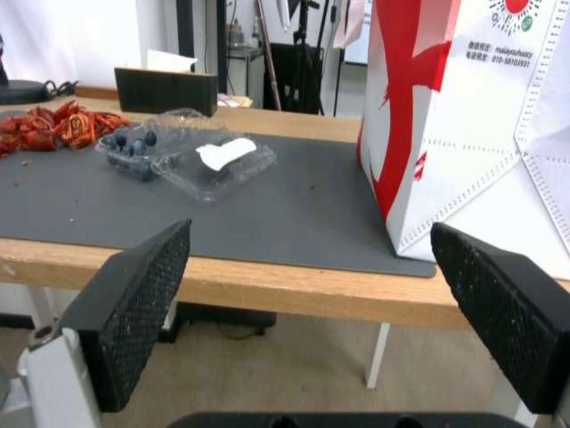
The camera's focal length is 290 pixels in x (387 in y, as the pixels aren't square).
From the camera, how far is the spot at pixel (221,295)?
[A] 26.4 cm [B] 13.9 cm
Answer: [A]
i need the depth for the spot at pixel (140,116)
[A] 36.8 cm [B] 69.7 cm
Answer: [B]
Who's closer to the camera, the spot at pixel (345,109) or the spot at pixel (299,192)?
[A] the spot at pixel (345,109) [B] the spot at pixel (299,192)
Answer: [B]
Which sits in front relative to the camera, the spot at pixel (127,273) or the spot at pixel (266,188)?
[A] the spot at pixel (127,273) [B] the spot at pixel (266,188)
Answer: [A]
